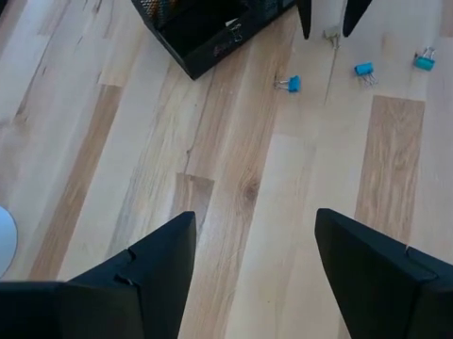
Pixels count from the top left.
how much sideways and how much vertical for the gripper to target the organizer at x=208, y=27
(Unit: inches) 1.4 in to the left / 3.6 in up
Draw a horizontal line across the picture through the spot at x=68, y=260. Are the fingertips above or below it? above
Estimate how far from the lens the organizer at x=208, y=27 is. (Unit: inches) 13.3 in
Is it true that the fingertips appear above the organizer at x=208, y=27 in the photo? no
